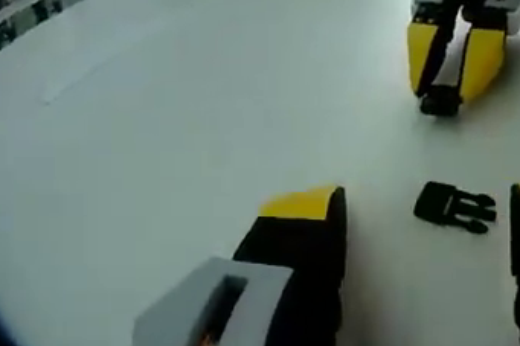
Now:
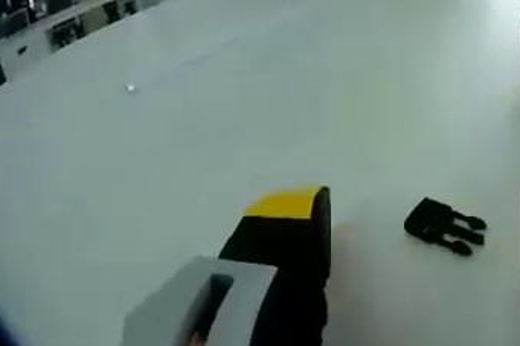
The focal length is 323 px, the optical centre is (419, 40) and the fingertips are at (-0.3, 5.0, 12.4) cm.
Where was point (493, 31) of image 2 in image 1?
[401, 17]
